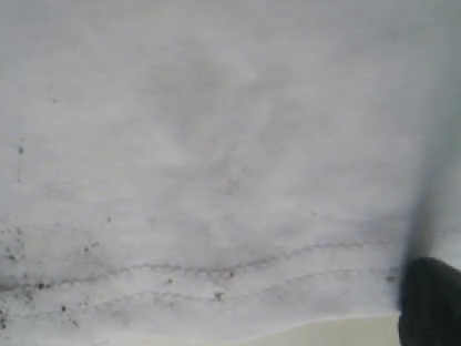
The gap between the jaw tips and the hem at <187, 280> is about 5 mm.
